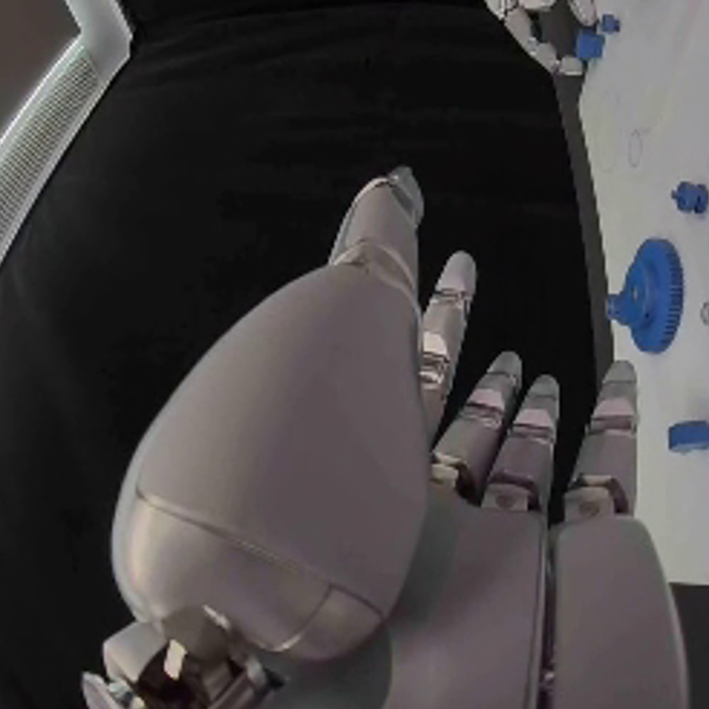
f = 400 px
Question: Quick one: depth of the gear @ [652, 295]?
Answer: Approximately 20.0 centimetres.

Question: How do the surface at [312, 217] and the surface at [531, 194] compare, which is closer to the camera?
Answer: The surface at [531, 194].

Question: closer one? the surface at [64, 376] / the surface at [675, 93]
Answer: The surface at [675, 93].

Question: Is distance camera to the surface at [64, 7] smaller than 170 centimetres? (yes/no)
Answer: Yes.

